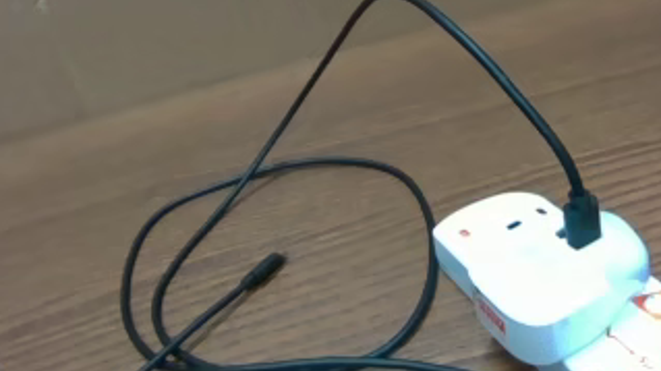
Please determine whether the surface at (552,19) is closer to the camera than the surface at (264,284).
No
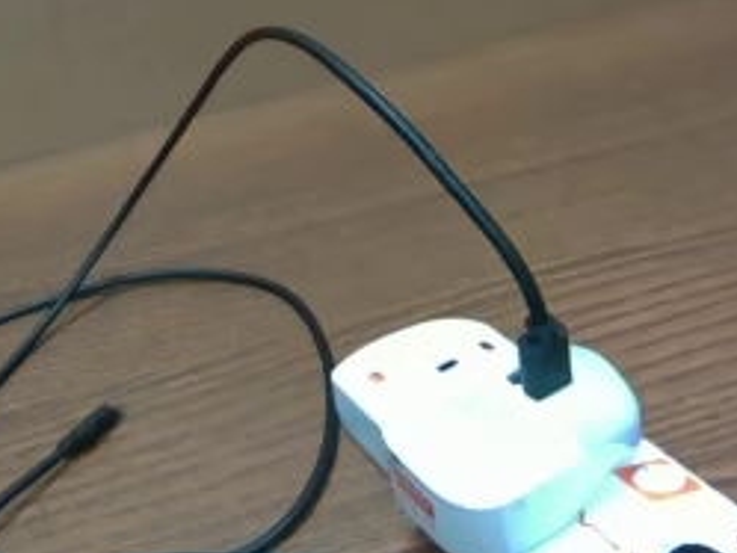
Please determine whether the surface at (134,243) is closer to the camera than the surface at (297,311).
No
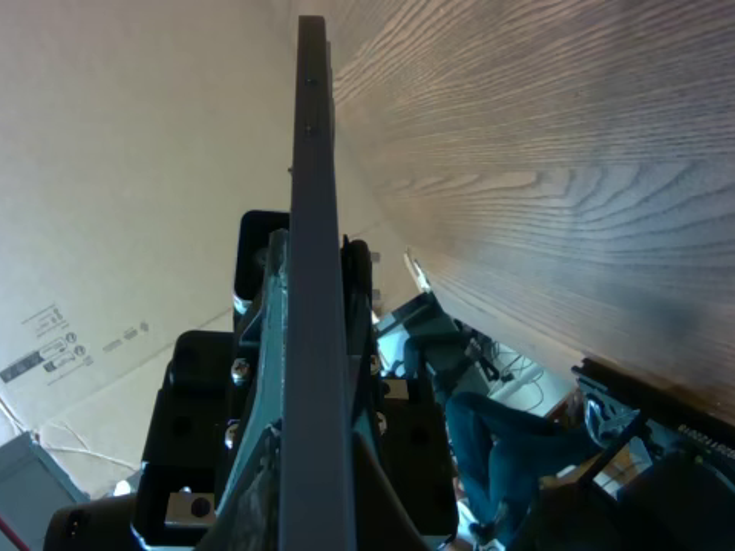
Please determine whether the surface at (486,490) is closer to the camera than the surface at (316,461).
No
